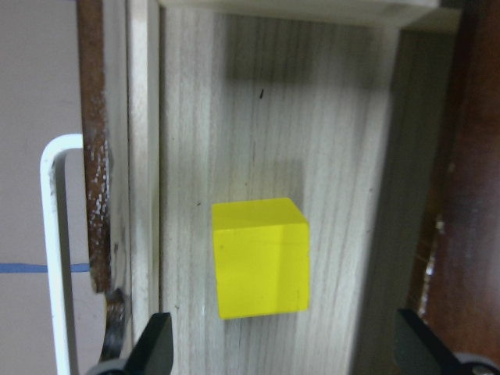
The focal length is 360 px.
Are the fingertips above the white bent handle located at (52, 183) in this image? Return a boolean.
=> false
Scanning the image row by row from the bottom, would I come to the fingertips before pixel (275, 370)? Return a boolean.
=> false
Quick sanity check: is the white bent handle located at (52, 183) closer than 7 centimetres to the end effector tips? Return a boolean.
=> false
